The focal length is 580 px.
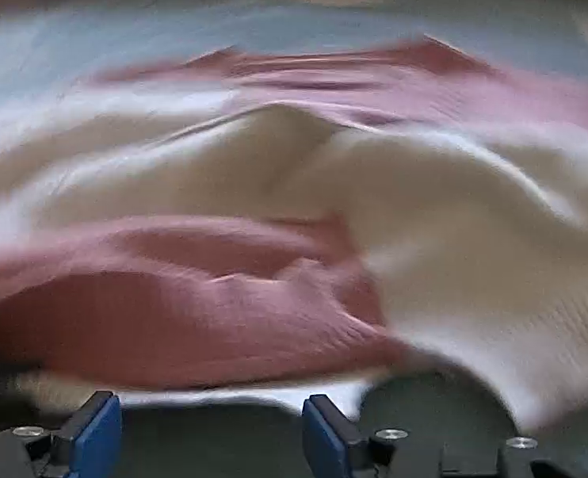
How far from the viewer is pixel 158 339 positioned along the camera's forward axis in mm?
223

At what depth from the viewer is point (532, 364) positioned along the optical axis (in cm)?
21.4

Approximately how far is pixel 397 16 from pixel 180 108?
35.2cm

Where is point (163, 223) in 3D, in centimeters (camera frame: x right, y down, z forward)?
(-6.1, -0.7, 27.4)

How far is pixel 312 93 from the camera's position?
1.549 ft

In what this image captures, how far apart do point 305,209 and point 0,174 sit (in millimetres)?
221

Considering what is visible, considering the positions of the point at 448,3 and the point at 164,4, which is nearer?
the point at 448,3

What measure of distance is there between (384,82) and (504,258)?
0.859 ft

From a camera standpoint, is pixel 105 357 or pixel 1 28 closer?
pixel 105 357

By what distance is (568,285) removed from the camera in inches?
9.13

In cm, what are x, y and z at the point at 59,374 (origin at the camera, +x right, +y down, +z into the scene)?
(-9.0, 5.2, 21.1)

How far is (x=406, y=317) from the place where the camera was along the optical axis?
243 mm

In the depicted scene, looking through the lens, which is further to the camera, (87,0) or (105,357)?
(87,0)

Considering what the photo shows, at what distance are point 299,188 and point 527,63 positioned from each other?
32.0 centimetres

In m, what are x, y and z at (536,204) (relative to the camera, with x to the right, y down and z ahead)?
(0.109, -0.016, 0.250)

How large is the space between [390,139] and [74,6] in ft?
3.070

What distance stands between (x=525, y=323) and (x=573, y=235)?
4.7cm

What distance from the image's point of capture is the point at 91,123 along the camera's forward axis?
1.389ft

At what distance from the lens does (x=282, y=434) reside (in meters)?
0.207

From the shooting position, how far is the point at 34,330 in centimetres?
20.9

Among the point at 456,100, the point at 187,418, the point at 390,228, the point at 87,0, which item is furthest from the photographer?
the point at 87,0

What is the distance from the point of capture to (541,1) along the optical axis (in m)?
0.714

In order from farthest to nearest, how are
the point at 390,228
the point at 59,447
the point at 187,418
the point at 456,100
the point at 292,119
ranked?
the point at 456,100 → the point at 292,119 → the point at 390,228 → the point at 187,418 → the point at 59,447
